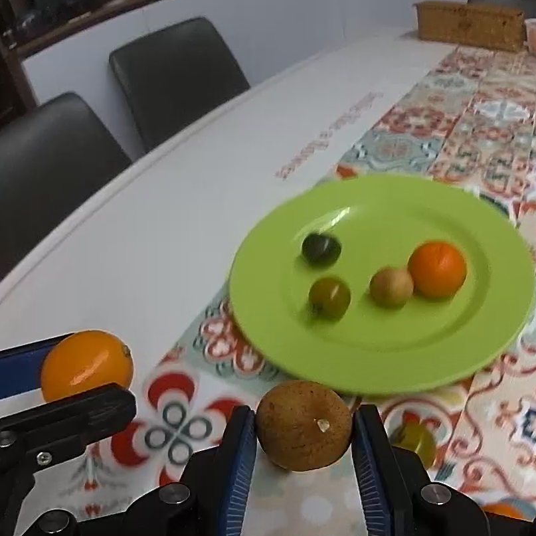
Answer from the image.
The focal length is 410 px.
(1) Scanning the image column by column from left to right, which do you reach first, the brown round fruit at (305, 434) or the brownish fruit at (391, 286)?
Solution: the brown round fruit
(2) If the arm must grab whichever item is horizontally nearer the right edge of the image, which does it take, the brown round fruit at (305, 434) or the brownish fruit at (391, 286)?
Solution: the brownish fruit
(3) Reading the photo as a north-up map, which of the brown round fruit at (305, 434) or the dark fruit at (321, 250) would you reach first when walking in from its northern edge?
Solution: the dark fruit
